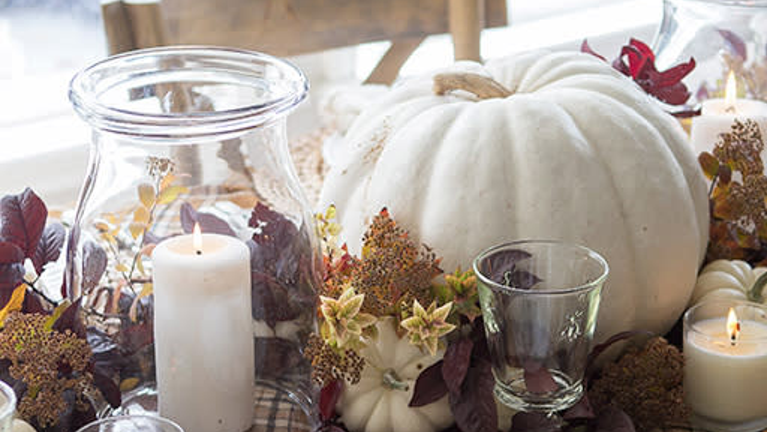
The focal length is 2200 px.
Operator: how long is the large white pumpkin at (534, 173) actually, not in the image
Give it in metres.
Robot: Approximately 0.28 m
